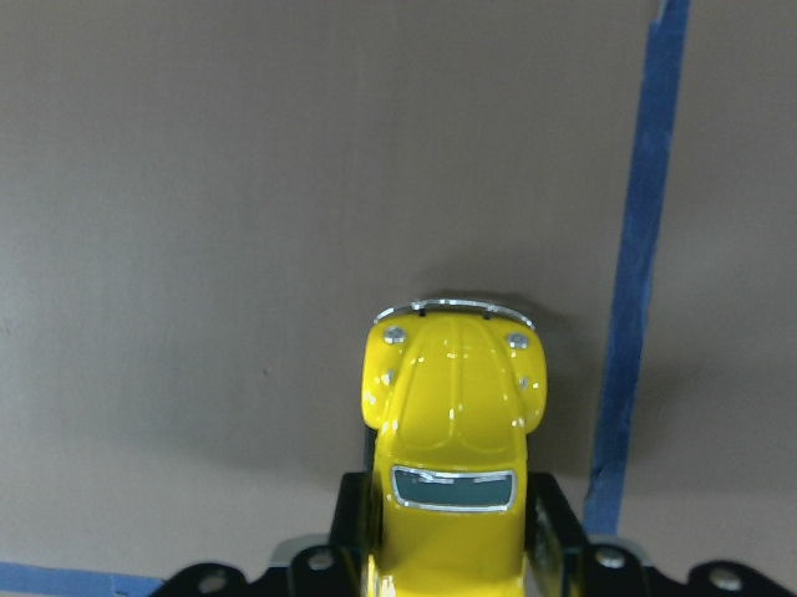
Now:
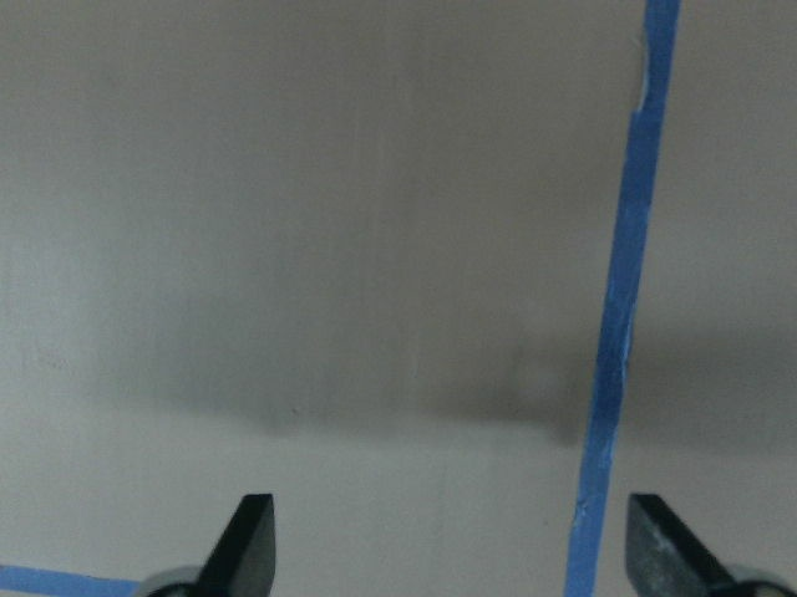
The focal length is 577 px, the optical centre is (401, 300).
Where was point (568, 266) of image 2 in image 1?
[588, 102]
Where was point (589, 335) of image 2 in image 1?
[615, 185]
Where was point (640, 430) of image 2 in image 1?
[678, 299]
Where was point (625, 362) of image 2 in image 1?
[659, 216]
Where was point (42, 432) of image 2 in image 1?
out of view
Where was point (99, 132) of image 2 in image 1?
out of view
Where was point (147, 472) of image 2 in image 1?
[103, 378]
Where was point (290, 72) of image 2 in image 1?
out of view
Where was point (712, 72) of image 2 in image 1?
out of view
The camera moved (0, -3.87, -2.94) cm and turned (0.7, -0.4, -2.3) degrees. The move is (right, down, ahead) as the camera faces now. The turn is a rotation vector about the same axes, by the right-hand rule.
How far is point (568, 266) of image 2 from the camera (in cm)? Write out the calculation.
In image 1: (588, 102)
Lens distortion: small
Without the rotation = (588, 102) rotated by (-0.7, 0.4, 2.3) degrees = (599, 117)
Shift in y = 117 - 266 = -149 px
Pixels from centre = 117 - 300 = -183 px
Depth = (focal length × move down - pixels from centre × move ahead) / shift = (577 × (-3.87) - (-183) × (-2.94)) / (-149) = (-2232.99 - 538.02) / (-149) = -2771.01 / (-149) = 18.6 cm
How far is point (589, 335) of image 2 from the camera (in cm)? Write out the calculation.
In image 1: (615, 185)
Lens distortion: small
Without the rotation = (615, 185) rotated by (-0.7, 0.4, 2.3) degrees = (623, 201)
Shift in y = 201 - 335 = -134 px
Pixels from centre = 201 - 300 = -99 px
Depth = (focal length × move down - pixels from centre × move ahead) / shift = (577 × (-3.87) - (-99) × (-2.94)) / (-134) = (-2232.99 - 291.06) / (-134) = -2524.05 / (-134) = 18.8 cm
